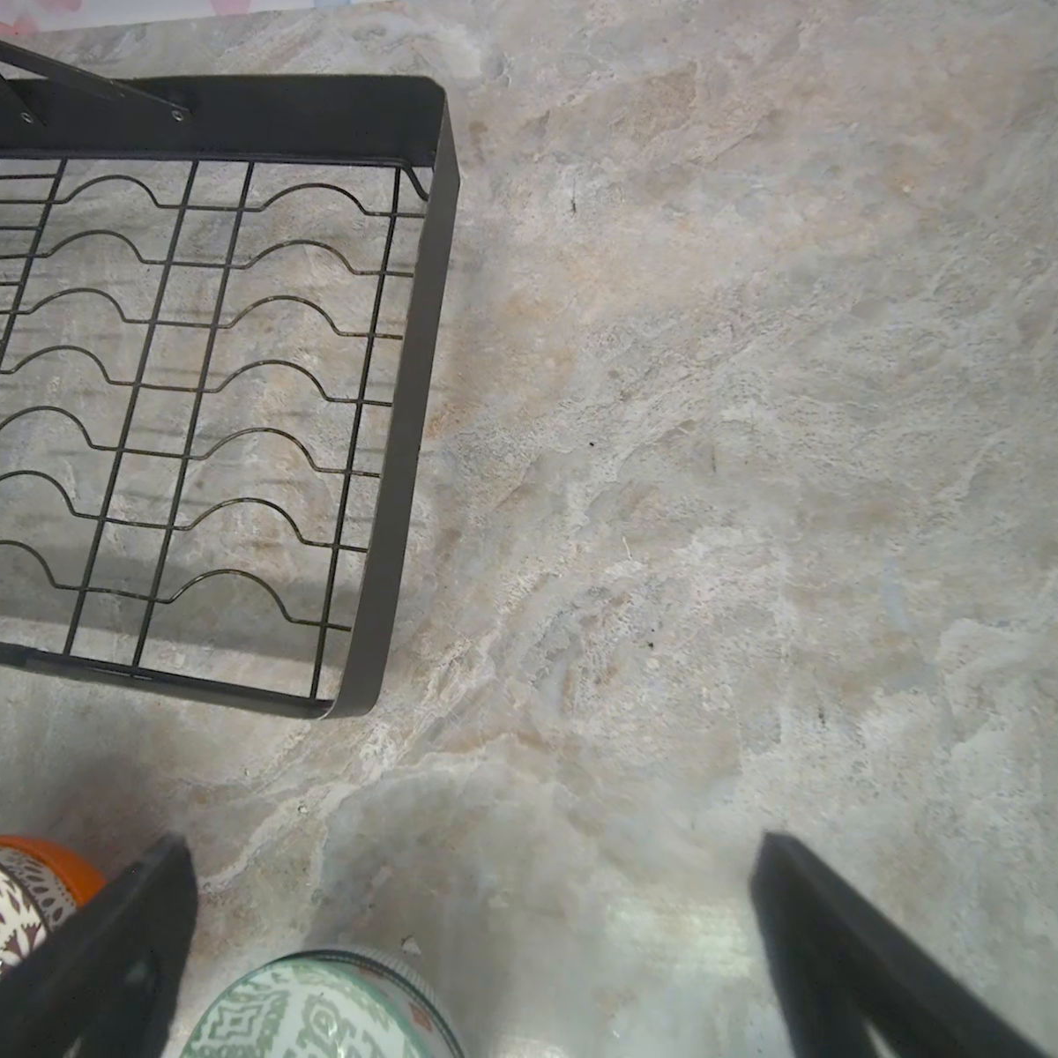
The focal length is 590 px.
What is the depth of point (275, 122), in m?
0.32
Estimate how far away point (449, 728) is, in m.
0.28
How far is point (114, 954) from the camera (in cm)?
6.5
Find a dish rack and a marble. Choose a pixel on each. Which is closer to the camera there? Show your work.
Dish rack: pixel (59, 314), depth ≈ 36.0 cm
Marble: pixel (847, 570), depth ≈ 27.7 cm
Comparison: 27.7 < 36.0
Closer to the camera: marble
